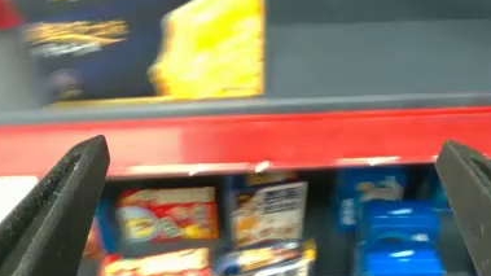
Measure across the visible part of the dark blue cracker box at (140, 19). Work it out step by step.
Actual size ~ 17.0 cm
Edges: (24, 23), (265, 16)
Apparent size = sqrt((265 - 24)**2 + (23 - 16)**2) = 241 px
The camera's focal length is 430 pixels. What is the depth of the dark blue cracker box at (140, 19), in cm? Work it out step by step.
Depth = focal length * actual size / apparent size = 430 * 17.0 / 241 = 30.3 cm
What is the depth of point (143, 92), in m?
0.335
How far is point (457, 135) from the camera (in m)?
0.342
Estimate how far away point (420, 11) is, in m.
0.414
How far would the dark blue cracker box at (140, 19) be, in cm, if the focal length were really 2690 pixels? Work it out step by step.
Depth = focal length * actual size / apparent size = 2690 * 17.0 / 241 = 189.8 cm
